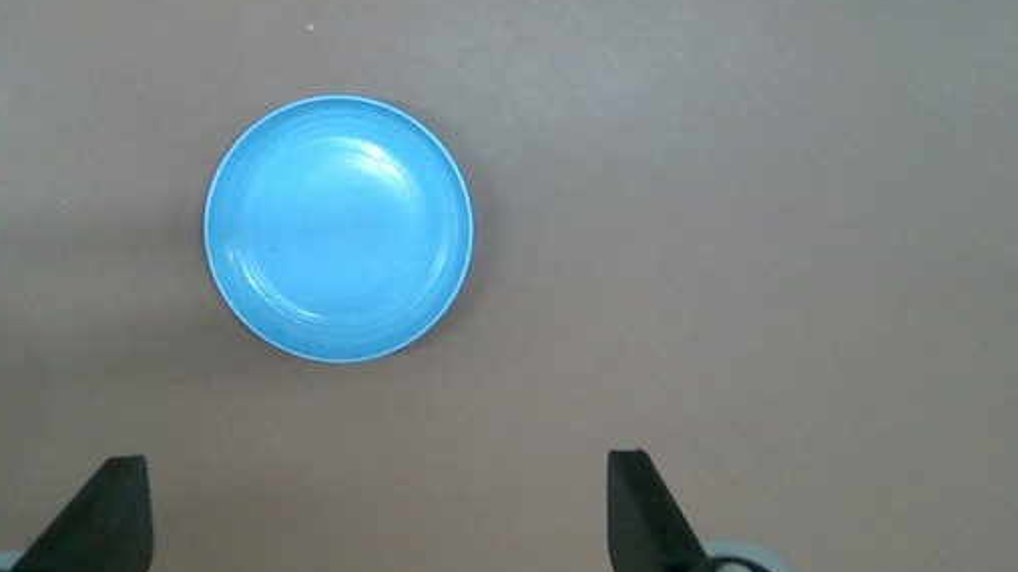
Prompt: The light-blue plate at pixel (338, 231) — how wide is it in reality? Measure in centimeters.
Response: About 19.6 centimeters.

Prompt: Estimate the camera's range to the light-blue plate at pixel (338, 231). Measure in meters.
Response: It's about 0.587 meters away.

